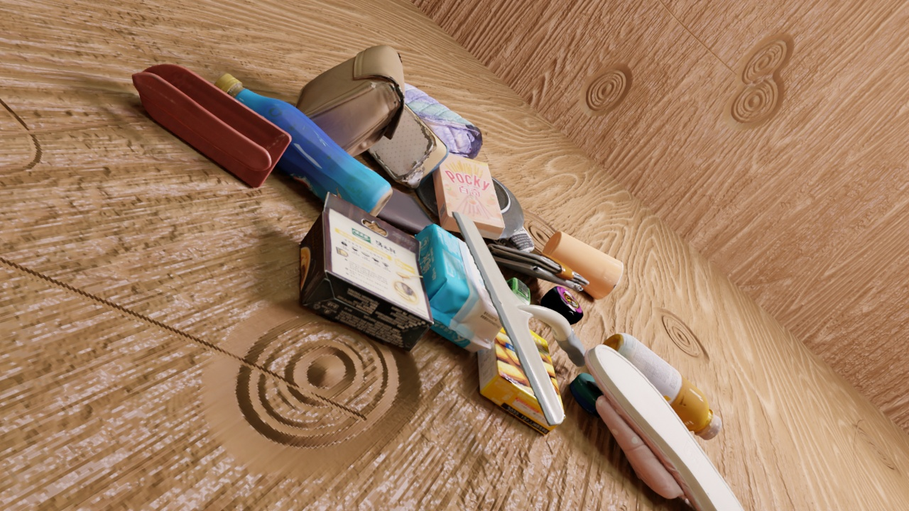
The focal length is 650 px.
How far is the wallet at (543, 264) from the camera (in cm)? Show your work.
Endpoints: (489, 249), (587, 281)
Real size ≈ 14.8 cm
Apparent size = √((587 - 489)² + (281 - 249)²) = 103 px
Depth = focal length · real size / apparent size = 650 · 14.8 / 103 = 93.4 cm
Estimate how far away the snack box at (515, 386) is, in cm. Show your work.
Endpoints: (530, 330), (531, 427)
Real size ≈ 10.2 cm
Apparent size = √((531 - 530)² + (427 - 330)²) = 97 px
Depth = focal length · real size / apparent size = 650 · 10.2 / 97 = 68.4 cm
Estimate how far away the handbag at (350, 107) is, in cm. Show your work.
Endpoints: (299, 110), (399, 54)
Real size ≈ 14.5 cm
Apparent size = √((399 - 299)² + (110 - 54)²) = 115 px
Depth = focal length · real size / apparent size = 650 · 14.5 / 115 = 82.0 cm
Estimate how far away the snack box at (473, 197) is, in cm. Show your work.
Endpoints: (459, 156), (459, 233)
Real size ≈ 10.9 cm
Apparent size = 233 - 156 = 77 px
Depth = focal length · real size / apparent size = 650 · 10.9 / 77 = 92.0 cm
